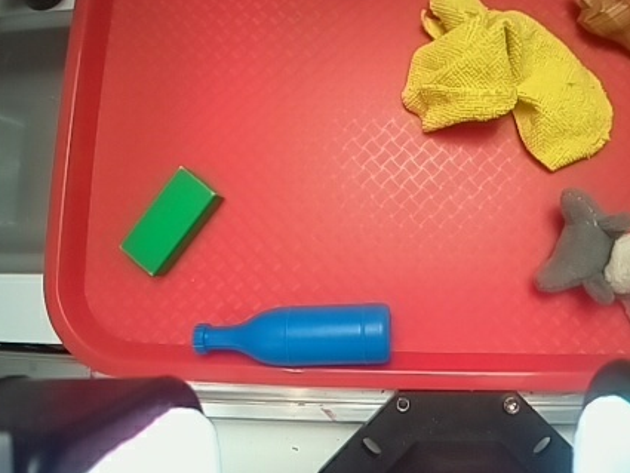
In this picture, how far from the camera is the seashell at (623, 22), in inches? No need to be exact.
11 in

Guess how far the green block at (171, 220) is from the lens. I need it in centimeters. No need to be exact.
29 cm

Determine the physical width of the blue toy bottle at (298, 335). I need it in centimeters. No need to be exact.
3 cm

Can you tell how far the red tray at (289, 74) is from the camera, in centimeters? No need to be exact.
31 cm

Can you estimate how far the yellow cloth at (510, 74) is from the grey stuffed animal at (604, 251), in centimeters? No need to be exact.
11 cm

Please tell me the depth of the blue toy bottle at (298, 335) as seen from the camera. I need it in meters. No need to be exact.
0.27 m

